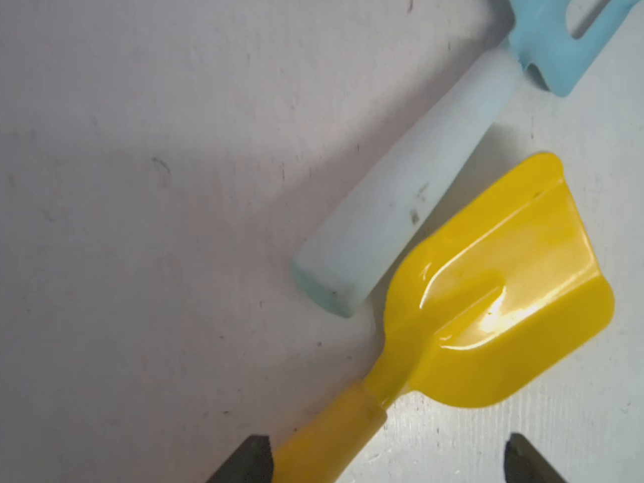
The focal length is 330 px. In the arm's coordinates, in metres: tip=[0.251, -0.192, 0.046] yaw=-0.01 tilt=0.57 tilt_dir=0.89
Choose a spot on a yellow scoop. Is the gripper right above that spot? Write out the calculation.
Yellow scoop: pixel (498, 305)
Where the gripper would land: (346, 410)
Error right in the image ≈ 0.057 m
Error up in the image ≈ 0.030 m
Image right, in the arm's axes = (cos(yaw), sin(yaw)) = (cos(-0.01), sin(-0.01)) = (1.000, -0.010)
Image up, in the arm's axes = (-sin(yaw), cos(yaw)) = (0.010, 1.000)
Move = error right × image right + error up × image up = 0.057 × (1.000, -0.010) + 0.030 × (0.010, 1.000) = (0.057, 0.029) m
Target = tip + move = (0.251, -0.192) + (0.057, 0.029) = (0.308, -0.163) m
Distance to move = √(0.057² + 0.029²) = 0.064 m
Lined up (within 0.02 m)? 0.064 ≥ 0.02, so no
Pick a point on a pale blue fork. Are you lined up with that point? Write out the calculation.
Pale blue fork: pixel (405, 191)
Where the gripper would land: (346, 410)
Error right in the image ≈ 0.019 m
Error up in the image ≈ 0.067 m
Image right, in the arm's axes = (cos(yaw), sin(yaw)) = (cos(-0.01), sin(-0.01)) = (1.000, -0.010)
Image up, in the arm's axes = (-sin(yaw), cos(yaw)) = (0.010, 1.000)
Move = error right × image right + error up × image up = 0.019 × (1.000, -0.010) + 0.067 × (0.010, 1.000) = (0.020, 0.067) m
Target = tip + move = (0.251, -0.192) + (0.020, 0.067) = (0.271, -0.125) m
Distance to move = √(0.020² + 0.067²) = 0.070 m
Lined up (within 0.02 m)? 0.070 ≥ 0.02, so no
